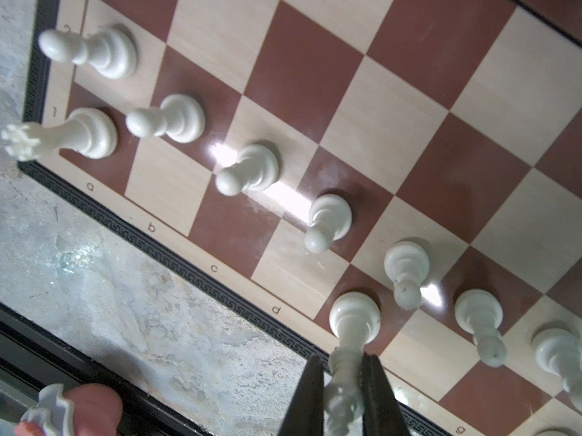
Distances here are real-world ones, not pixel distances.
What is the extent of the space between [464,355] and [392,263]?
0.049 metres

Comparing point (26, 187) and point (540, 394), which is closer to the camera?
point (540, 394)

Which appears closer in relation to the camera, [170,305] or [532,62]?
[532,62]

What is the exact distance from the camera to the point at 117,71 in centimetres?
11.3

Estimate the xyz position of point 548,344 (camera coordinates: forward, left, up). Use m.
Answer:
(0.093, -0.089, -0.042)

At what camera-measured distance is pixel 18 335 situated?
21.8 centimetres

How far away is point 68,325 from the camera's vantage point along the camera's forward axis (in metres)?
0.203

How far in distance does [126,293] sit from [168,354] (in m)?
0.040

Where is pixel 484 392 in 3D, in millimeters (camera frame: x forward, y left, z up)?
(113, -78, -66)

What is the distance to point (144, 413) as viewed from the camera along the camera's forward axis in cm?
21.0

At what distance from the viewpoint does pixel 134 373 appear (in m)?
0.200

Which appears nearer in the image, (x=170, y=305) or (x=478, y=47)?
(x=478, y=47)

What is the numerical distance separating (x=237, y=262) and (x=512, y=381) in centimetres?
11.8

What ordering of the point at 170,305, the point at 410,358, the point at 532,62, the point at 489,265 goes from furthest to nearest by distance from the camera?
the point at 170,305, the point at 410,358, the point at 489,265, the point at 532,62

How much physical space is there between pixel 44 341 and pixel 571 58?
0.285 metres

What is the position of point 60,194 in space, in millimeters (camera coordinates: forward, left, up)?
(150, 98, 10)

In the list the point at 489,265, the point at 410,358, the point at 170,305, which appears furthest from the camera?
the point at 170,305

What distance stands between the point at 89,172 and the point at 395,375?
0.151 meters

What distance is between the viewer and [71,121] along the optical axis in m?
0.121

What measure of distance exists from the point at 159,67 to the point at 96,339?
0.159 m

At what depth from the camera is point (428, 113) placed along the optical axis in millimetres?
87

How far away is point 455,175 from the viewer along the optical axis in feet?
0.295

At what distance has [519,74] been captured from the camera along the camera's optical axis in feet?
0.246
